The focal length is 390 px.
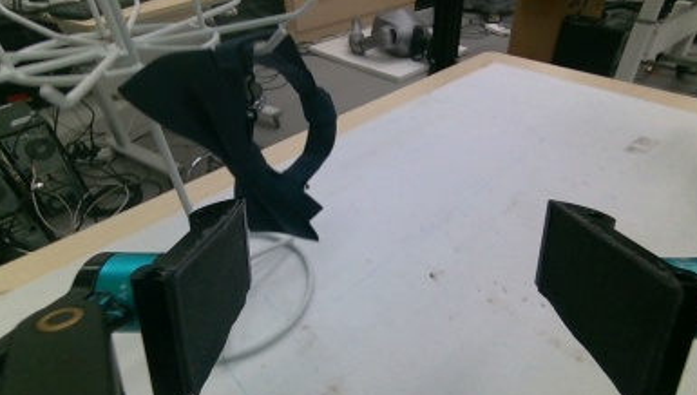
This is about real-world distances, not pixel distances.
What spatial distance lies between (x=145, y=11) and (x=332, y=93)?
1163 millimetres

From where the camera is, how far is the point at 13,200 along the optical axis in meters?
1.207

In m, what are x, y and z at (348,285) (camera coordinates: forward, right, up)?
(0.332, 0.000, -0.074)

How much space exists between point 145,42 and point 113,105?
1.669 m

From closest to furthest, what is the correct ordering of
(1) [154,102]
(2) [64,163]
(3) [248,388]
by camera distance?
(1) [154,102]
(3) [248,388]
(2) [64,163]

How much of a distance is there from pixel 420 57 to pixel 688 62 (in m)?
1.423

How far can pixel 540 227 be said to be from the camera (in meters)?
0.374

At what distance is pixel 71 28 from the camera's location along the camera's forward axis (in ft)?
3.808

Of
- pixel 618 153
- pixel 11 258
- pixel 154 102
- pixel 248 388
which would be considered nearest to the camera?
pixel 154 102

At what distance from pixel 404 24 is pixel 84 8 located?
1.729 meters

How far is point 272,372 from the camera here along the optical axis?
27.4cm

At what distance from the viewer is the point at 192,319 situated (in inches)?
2.80

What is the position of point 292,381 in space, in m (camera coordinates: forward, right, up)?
(0.267, -0.038, -0.126)

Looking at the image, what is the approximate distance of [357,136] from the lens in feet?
1.737

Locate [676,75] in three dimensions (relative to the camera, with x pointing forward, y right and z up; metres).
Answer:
(2.097, 1.781, 0.664)

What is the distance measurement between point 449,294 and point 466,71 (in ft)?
1.823

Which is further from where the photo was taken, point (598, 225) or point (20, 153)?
point (20, 153)

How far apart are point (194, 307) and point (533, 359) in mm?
269

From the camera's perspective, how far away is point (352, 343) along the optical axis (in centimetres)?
28.8

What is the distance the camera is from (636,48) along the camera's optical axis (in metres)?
1.786

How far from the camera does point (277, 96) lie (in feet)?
7.355

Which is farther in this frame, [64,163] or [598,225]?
[64,163]

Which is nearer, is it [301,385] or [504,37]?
[301,385]
